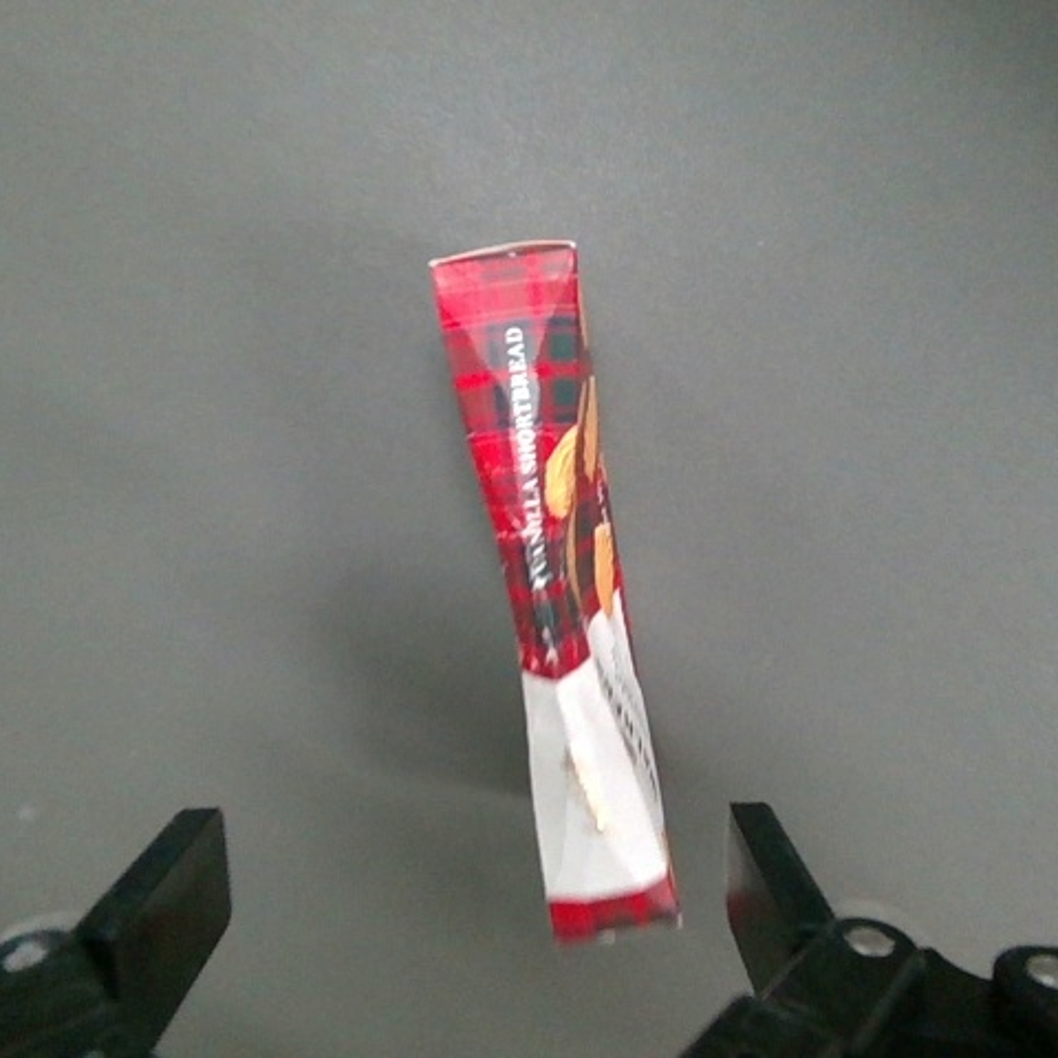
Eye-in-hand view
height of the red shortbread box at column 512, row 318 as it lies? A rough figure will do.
11 cm
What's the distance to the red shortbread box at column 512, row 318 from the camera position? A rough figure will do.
24 cm
